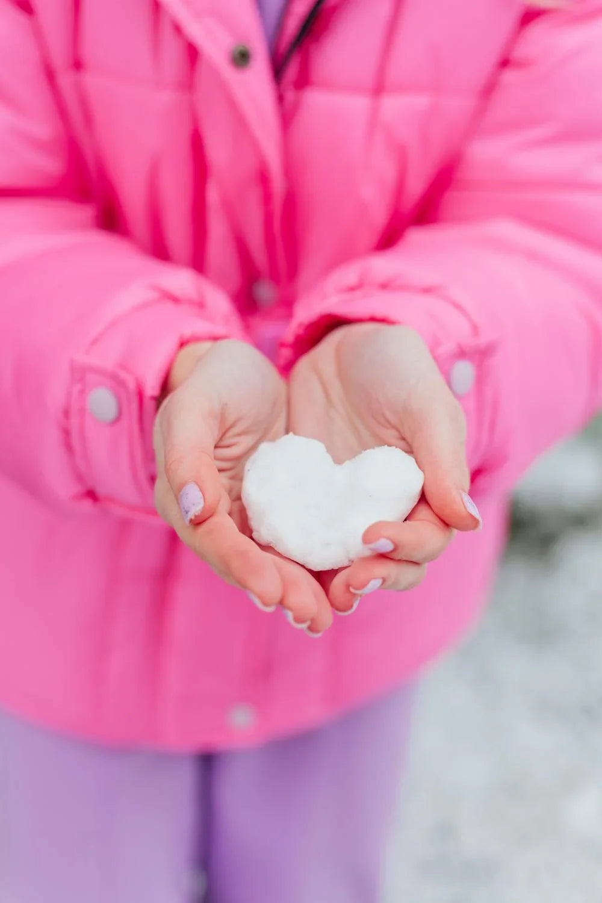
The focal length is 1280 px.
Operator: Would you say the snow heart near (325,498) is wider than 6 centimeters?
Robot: yes
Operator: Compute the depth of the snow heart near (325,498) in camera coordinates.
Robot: Measured from the camera, the snow heart near (325,498) is 59.9 centimeters away.
